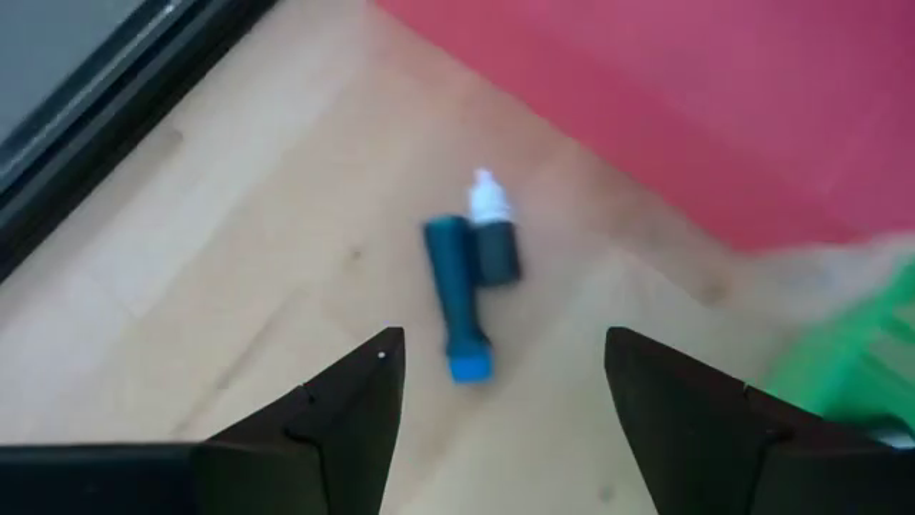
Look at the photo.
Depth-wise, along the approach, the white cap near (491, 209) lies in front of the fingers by 9 centimetres.
